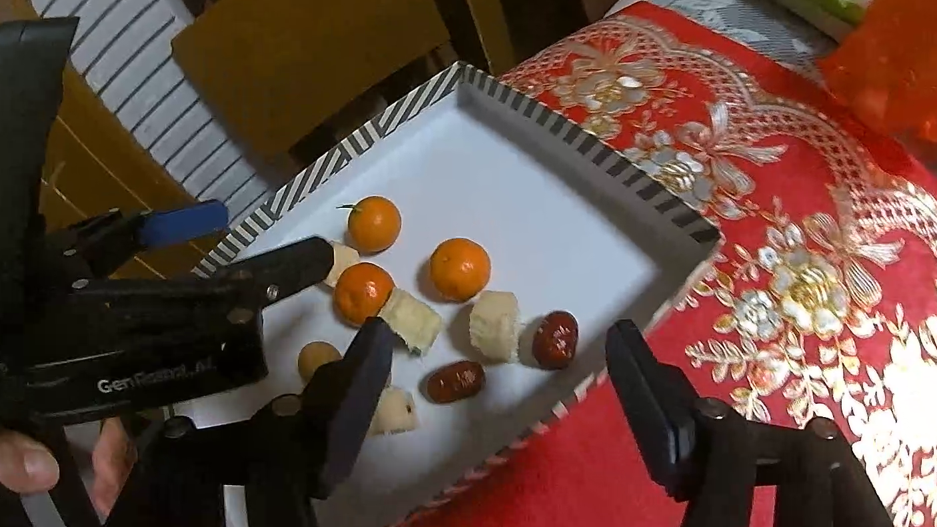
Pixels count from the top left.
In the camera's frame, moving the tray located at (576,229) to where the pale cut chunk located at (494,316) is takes 45 mm left, 38 mm down and 46 mm back.
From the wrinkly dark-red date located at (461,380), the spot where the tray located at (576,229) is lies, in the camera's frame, 61 mm right, 69 mm up and 45 mm forward.
